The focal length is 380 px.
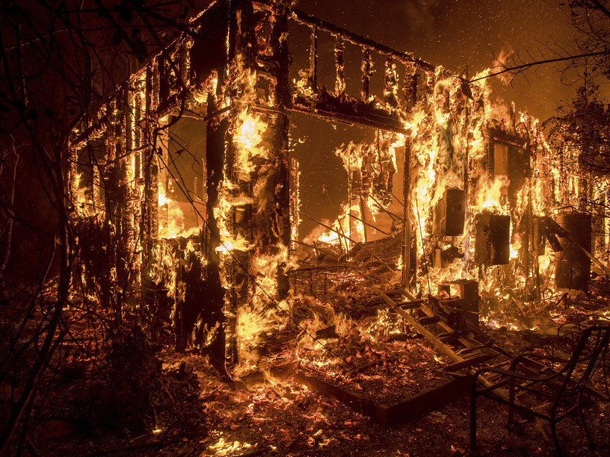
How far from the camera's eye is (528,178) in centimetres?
1311

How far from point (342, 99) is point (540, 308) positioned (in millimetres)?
8532

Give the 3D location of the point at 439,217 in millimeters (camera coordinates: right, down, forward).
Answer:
(3472, -280, 9583)

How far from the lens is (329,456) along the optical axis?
452 cm

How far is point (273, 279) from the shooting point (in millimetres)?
6591

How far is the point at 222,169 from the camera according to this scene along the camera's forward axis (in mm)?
6447

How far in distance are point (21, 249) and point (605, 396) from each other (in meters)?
17.6

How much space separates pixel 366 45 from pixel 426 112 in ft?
8.14

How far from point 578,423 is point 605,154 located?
16.3 ft

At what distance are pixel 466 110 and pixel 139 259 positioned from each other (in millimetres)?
9736

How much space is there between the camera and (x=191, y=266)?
24.1 ft

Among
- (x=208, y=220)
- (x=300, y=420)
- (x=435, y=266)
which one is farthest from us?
(x=435, y=266)

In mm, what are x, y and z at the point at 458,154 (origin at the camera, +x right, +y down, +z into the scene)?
(4190, -2005, 10149)

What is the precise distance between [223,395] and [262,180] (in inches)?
136

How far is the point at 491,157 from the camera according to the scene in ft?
38.6

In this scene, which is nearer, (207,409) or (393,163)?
(207,409)

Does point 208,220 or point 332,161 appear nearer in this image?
point 208,220

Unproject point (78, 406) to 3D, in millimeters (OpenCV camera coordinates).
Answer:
(-3192, 2521, 5573)

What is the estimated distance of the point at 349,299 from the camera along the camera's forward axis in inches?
334

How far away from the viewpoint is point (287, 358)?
6827mm

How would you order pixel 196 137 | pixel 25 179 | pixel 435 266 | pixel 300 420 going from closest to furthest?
pixel 300 420
pixel 435 266
pixel 25 179
pixel 196 137

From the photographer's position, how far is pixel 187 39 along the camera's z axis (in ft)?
25.8

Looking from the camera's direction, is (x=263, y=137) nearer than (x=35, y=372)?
No
